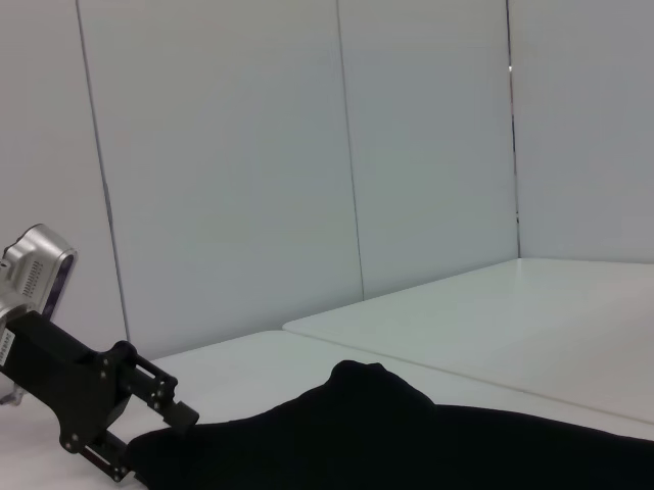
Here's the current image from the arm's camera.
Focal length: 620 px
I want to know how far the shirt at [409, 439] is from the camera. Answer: Its depth is about 47.2 cm.
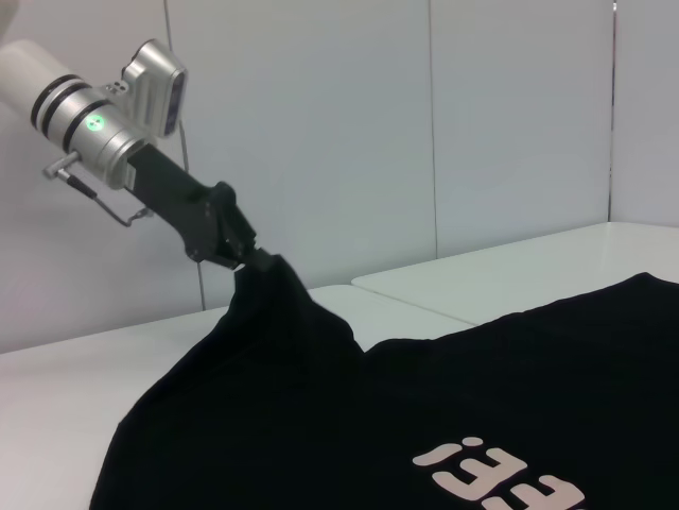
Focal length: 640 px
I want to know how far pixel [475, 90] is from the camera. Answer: Its depth is about 99.6 cm.
